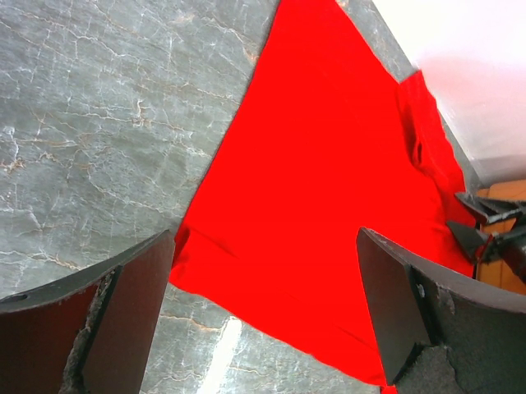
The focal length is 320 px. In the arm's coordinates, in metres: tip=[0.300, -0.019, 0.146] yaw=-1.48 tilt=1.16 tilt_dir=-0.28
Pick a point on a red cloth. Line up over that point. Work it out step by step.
Red cloth: at (334, 148)
Where the gripper would land: (154, 241)
Error right in the image ≈ 0.217 m
Error up in the image ≈ 0.117 m
Image right, in the arm's axes = (cos(yaw), sin(yaw)) = (cos(-1.48), sin(-1.48)) = (0.091, -0.996)
Image up, in the arm's axes = (-sin(yaw), cos(yaw)) = (0.996, 0.091)
Move = error right × image right + error up × image up = 0.217 × (0.091, -0.996) + 0.117 × (0.996, 0.091) = (0.136, -0.205) m
New position = tip + move = (0.300, -0.019) + (0.136, -0.205) = (0.436, -0.224) m
Distance to move = √(0.136² + (-0.205)²) = 0.246 m
Already lined up (within 0.02 m)? 0.246 ≥ 0.02, so no
